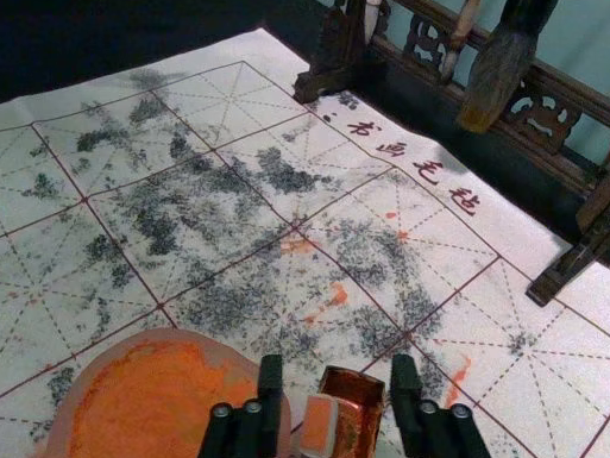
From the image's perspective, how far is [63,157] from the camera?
340mm

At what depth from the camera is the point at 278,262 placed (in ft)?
0.963

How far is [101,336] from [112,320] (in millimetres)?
10

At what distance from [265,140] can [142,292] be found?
0.160m

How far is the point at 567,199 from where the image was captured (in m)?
0.352

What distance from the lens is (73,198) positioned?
12.40 inches

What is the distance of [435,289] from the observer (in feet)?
0.947

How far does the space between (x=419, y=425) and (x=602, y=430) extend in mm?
164

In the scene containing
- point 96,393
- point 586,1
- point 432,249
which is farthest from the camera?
point 586,1

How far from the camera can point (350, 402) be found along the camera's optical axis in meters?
0.219

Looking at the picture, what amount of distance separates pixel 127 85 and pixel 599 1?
15.24 inches

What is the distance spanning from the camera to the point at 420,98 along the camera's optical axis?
0.431 m

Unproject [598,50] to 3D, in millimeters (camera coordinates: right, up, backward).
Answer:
(232, 141, -360)

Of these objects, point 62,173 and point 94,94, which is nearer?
point 62,173

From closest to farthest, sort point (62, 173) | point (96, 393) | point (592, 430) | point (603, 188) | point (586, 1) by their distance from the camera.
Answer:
point (96, 393), point (592, 430), point (603, 188), point (62, 173), point (586, 1)

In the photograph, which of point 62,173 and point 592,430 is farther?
point 62,173

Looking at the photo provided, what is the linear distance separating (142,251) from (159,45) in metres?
0.259

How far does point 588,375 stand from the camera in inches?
10.09

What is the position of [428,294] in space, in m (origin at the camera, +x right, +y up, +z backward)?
(0.076, -0.040, -0.285)

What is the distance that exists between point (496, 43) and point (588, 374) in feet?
0.639

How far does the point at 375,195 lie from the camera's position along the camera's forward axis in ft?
1.102

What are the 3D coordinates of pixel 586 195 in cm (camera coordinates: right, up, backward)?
(17.3, 2.0, -28.1)

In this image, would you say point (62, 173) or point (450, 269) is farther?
point (62, 173)
